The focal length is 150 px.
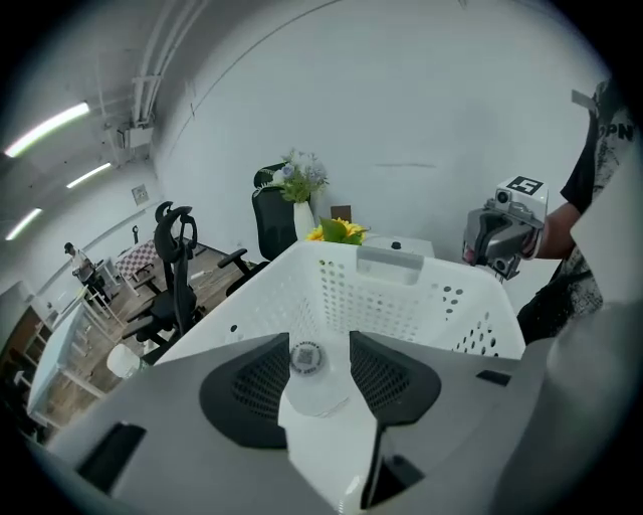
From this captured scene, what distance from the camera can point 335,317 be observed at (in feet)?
0.896

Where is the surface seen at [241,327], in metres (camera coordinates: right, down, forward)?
(-0.089, 0.076, 0.150)

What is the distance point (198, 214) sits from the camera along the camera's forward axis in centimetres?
237.1

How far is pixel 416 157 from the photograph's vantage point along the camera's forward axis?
1.903 ft

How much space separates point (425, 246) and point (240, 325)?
0.669 meters

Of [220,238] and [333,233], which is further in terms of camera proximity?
[220,238]

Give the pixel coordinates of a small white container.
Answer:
[306, 369]

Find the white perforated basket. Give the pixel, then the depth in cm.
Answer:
[391, 302], 19.8 cm

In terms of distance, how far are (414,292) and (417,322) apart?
0.057 metres

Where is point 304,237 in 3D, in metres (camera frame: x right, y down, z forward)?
(-0.059, -0.078, 0.547)

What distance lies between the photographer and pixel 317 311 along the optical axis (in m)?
0.282

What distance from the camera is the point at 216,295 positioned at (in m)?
1.653

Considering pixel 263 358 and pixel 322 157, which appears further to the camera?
pixel 322 157

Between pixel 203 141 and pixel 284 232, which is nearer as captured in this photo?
pixel 284 232

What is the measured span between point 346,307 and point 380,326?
0.066 metres

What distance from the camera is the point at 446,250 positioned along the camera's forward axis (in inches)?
28.72

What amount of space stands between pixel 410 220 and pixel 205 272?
109.55 inches

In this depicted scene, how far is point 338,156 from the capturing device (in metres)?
0.771

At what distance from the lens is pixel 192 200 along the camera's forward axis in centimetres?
224.8
